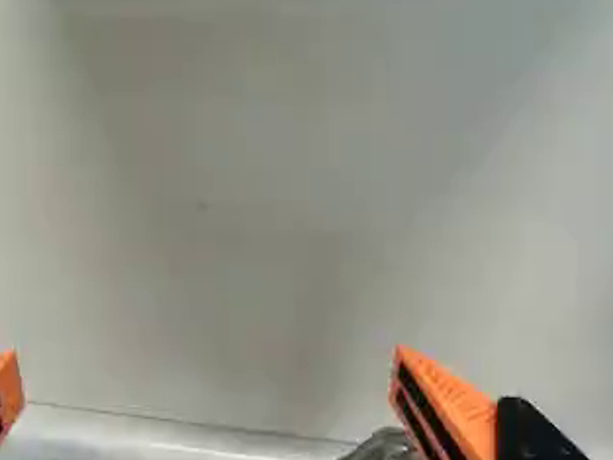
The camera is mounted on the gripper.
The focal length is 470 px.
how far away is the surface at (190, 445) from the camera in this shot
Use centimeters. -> Approximately 37.0 cm.
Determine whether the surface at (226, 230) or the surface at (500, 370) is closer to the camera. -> The surface at (226, 230).
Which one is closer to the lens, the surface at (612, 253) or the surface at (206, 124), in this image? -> The surface at (206, 124).
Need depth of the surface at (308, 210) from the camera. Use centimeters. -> Approximately 29.0 cm.
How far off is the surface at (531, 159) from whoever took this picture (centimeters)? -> Approximately 28.0 cm.
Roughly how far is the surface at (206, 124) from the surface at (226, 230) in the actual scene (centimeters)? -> Approximately 6.8 cm.
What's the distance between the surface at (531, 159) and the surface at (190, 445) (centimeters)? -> Approximately 31.3 cm.
